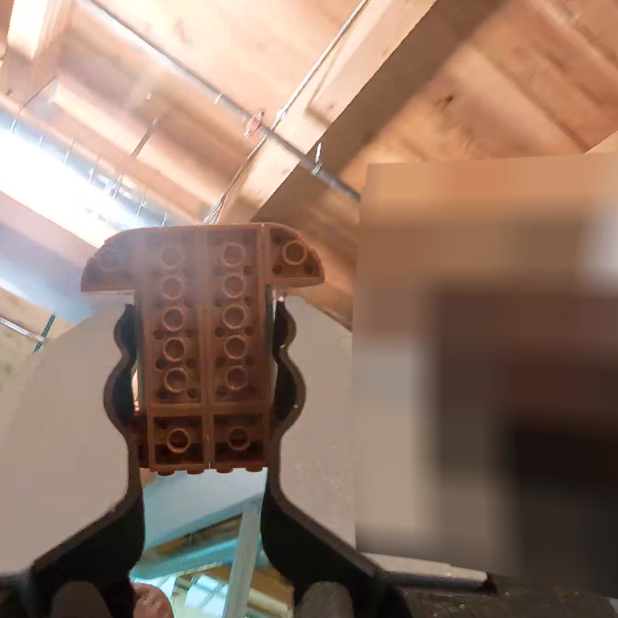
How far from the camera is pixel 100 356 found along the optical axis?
0.095m

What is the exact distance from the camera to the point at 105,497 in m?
0.065

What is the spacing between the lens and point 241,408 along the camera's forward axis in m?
0.121

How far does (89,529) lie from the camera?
0.198 ft

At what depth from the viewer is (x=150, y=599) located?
0.804 feet

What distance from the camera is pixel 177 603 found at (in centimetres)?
452.3

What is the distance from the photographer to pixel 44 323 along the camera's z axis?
3.869m

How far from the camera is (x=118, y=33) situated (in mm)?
2307

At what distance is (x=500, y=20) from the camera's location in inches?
88.94
